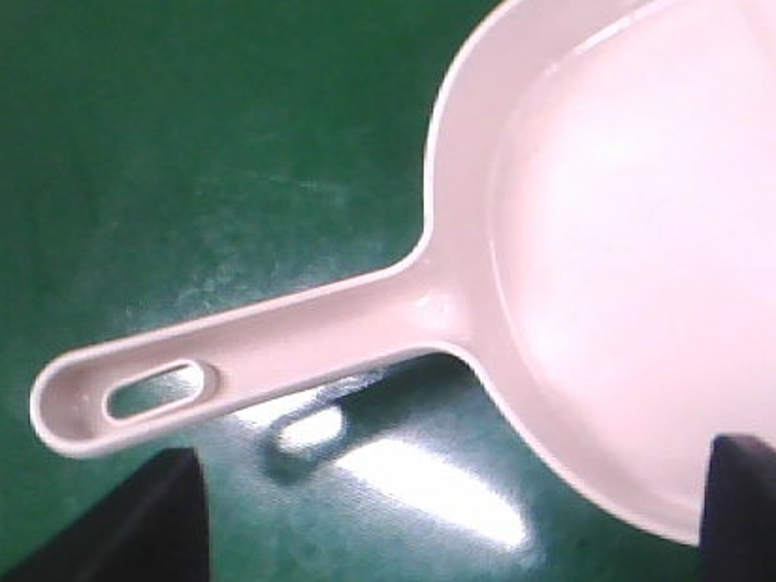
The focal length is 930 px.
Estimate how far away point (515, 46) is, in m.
0.338
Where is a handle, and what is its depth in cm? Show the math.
Position in the image: (240, 358)
Edges: (31, 418), (445, 303)
Span in the image = sqrt((445 - 31)**2 + (418 - 303)**2) = 430 px
Actual span ~ 12.6 cm
Distance = focal length * actual span / span in the image = 930 * 12.6 / 430 = 27.3 cm
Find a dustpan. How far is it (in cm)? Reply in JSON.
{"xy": [679, 247], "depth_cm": 34.9}
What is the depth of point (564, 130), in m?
0.366
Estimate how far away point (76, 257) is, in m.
0.394
